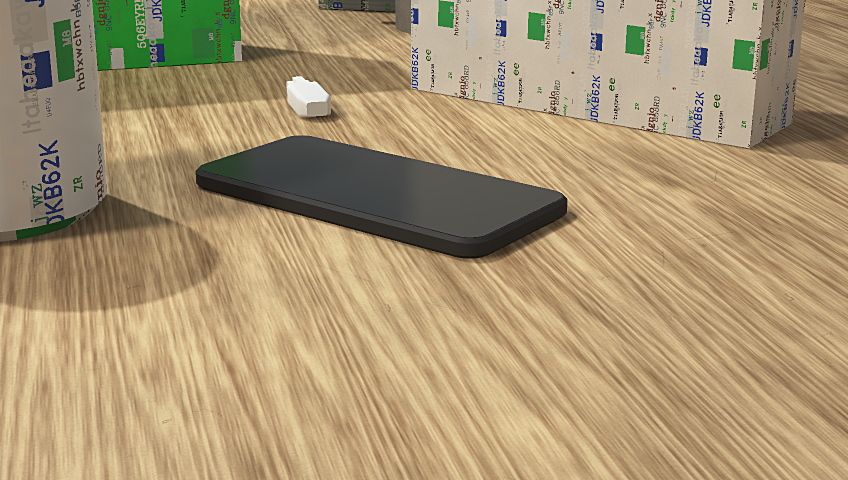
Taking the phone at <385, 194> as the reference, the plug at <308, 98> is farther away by 5.3 inches.
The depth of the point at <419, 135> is 25.6 inches.
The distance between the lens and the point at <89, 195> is 20.6 inches.
